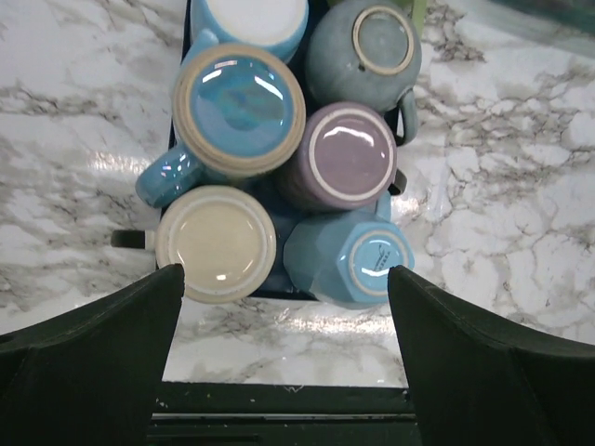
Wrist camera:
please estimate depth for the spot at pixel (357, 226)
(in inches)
10.1in
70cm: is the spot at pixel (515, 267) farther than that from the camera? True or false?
false
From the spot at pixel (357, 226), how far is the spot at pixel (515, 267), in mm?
283mm
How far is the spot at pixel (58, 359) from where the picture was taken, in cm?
7.3cm
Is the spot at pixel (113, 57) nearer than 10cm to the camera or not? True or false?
false
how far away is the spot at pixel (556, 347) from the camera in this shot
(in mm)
67mm
